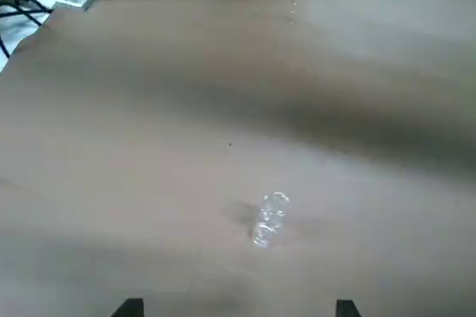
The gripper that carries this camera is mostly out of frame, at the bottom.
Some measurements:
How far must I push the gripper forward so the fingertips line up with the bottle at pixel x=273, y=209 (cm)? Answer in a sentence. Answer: Along the tool axis, the bottle at pixel x=273, y=209 sits beyond the tool tip by 22.4 centimeters.
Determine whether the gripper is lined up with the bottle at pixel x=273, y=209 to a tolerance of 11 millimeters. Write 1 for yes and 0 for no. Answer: 0
